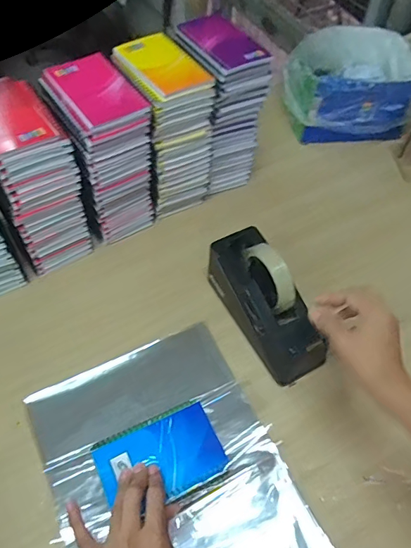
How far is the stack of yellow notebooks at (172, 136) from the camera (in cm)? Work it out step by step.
Opposite edges: (152, 34), (199, 203)
True size ~ 27.0 cm
Size in pixels = sqrt((199 - 152)**2 + (203 - 34)**2) = 175 px
Focal length ~ 430 px
Distance = focal length * true size / size in pixels = 430 * 27.0 / 175 = 66.3 cm
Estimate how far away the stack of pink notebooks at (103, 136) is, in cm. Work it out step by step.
Opposite edges: (81, 57), (145, 229)
True size ~ 26.6 cm
Size in pixels = sqrt((145 - 81)**2 + (229 - 57)**2) = 184 px
Distance = focal length * true size / size in pixels = 430 * 26.6 / 184 = 62.2 cm
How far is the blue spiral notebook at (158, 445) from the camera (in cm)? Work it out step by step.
Opposite edges: (102, 488), (216, 434)
True size ~ 13.8 cm
Size in pixels = sqrt((216 - 102)**2 + (488 - 434)**2) = 126 px
Distance = focal length * true size / size in pixels = 430 * 13.8 / 126 = 47.1 cm
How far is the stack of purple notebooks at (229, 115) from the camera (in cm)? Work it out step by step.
Opposite edges: (210, 14), (246, 183)
True size ~ 28.6 cm
Size in pixels = sqrt((246 - 210)**2 + (183 - 14)**2) = 173 px
Distance = focal length * true size / size in pixels = 430 * 28.6 / 173 = 71.1 cm
